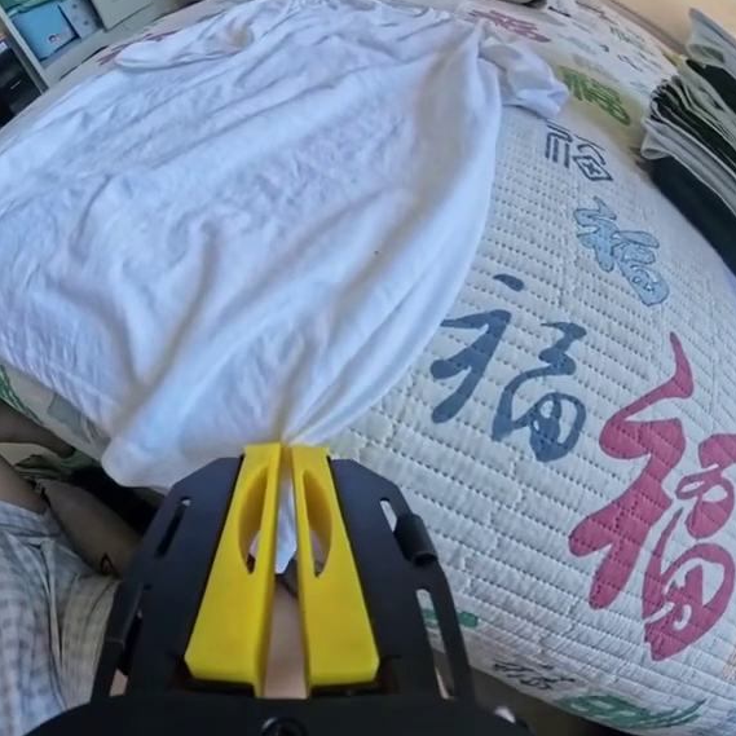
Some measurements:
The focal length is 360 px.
(1) Report the depth value at pixel column 42, row 183. (in cm)
Solution: 23 centimetres
(2) Estimate the camera's range to pixel column 563, row 631. (in cm)
Solution: 16 centimetres
(3) need distance pixel column 563, row 631 to pixel column 86, row 477
(in cm)
Solution: 70 centimetres
(4) In this picture, how far from the camera is pixel column 554, row 664? (in cm)
Solution: 16 centimetres
(5) From where this photo was taken, how far away is pixel column 76, row 505? (in cm)
Solution: 43 centimetres
